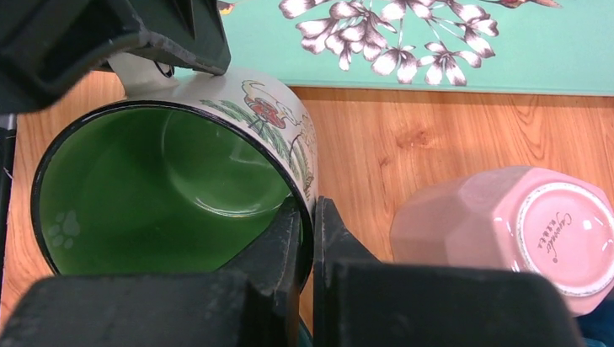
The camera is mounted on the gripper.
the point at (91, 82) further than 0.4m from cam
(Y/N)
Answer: N
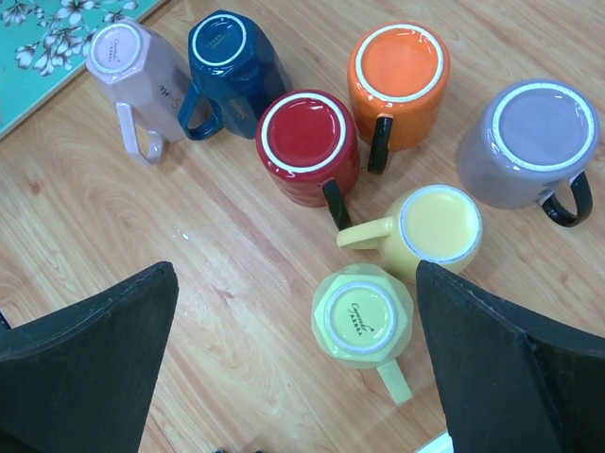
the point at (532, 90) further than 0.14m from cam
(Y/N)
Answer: Y
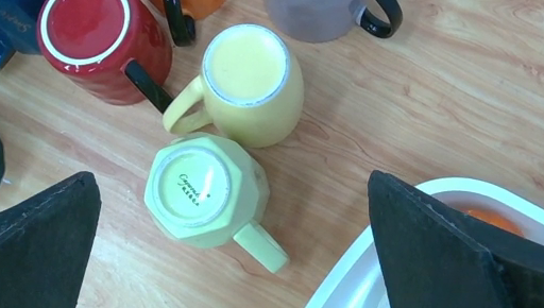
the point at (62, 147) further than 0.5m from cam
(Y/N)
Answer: N
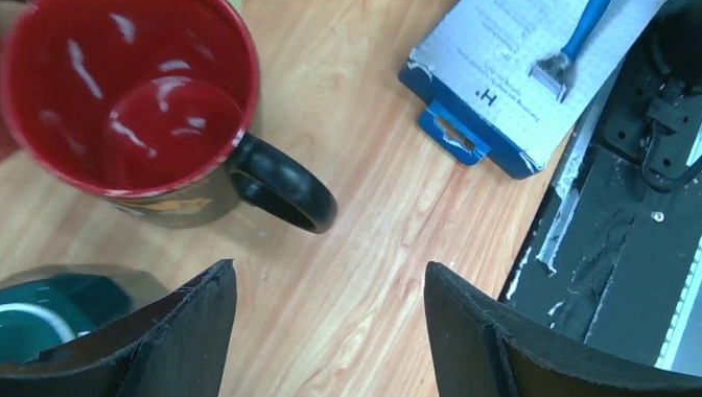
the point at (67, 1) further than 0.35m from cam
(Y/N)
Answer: N
